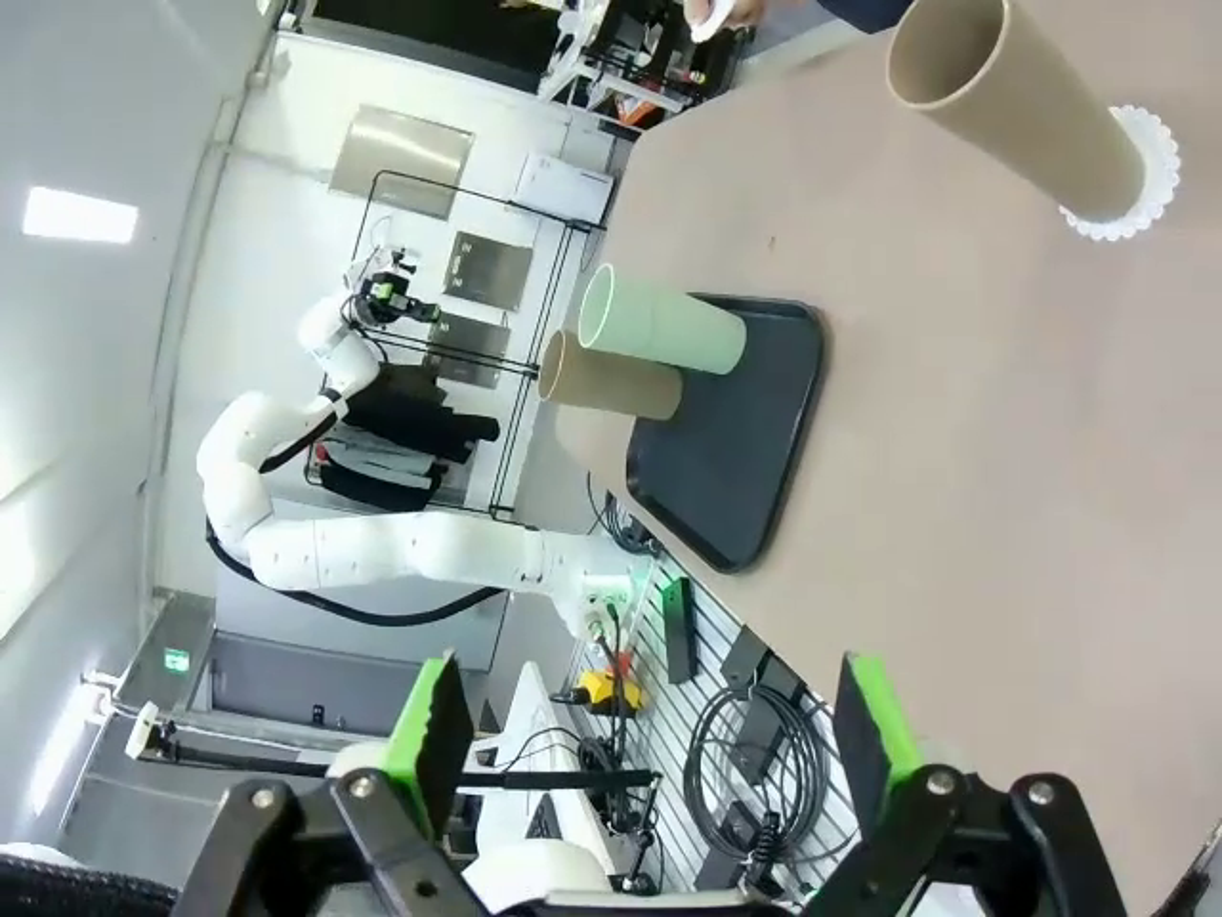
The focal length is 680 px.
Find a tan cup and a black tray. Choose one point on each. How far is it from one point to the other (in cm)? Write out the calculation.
Tan cup: pixel (1072, 157), depth ≈ 27.1 cm
Black tray: pixel (711, 469), depth ≈ 71.7 cm
Gap across the image ≈ 20.8 cm
Depth gap = 71.7 − 27.1 = 44.6 cm
Distance = √(gap across the image² + depth gap²) = √(20.8² + 44.6²) = 49.2 cm
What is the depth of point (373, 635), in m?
4.45
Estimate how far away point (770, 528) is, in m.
0.60
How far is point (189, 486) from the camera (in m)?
4.19
